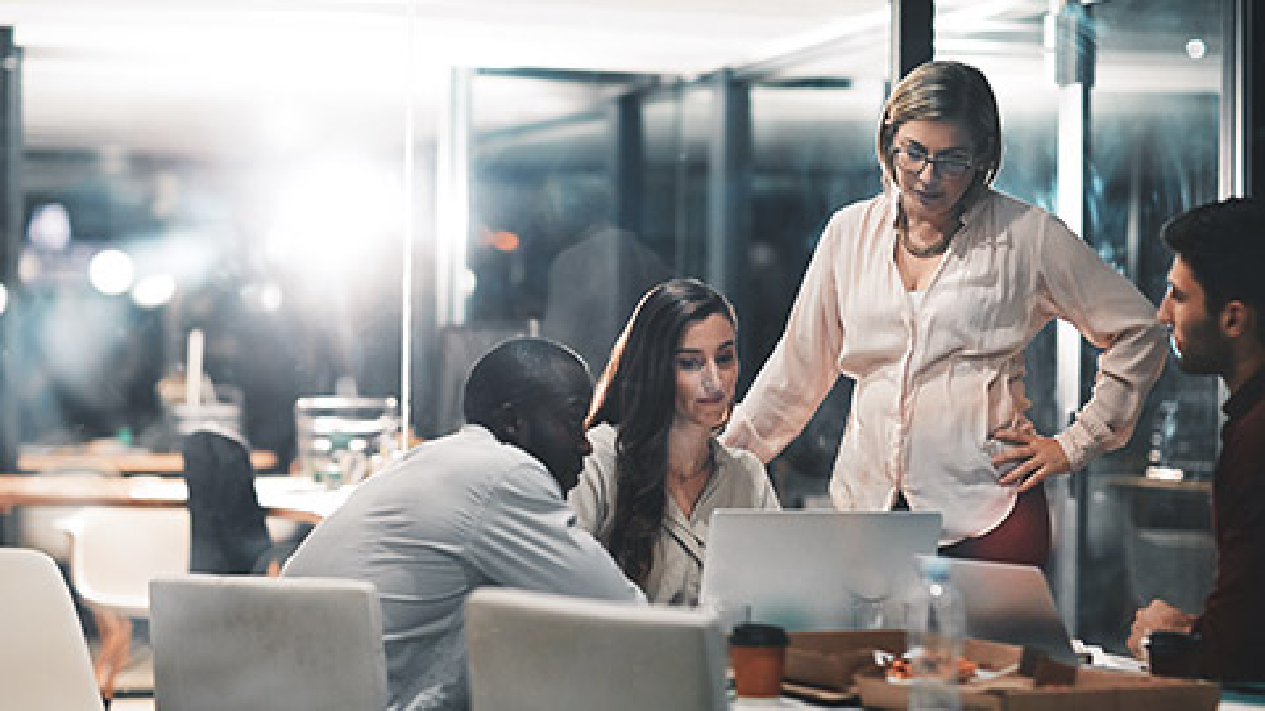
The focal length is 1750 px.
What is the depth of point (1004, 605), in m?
3.055
